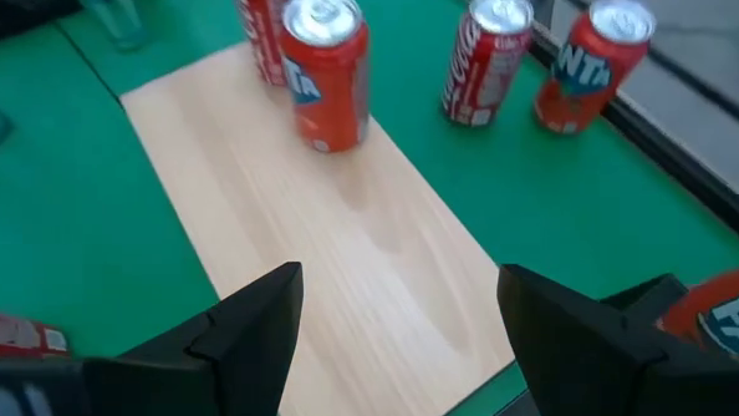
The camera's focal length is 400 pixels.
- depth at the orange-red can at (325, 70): 28 centimetres
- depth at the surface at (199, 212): 34 centimetres
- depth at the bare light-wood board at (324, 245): 33 centimetres
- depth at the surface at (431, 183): 41 centimetres
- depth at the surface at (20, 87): 46 centimetres
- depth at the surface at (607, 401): 7 centimetres
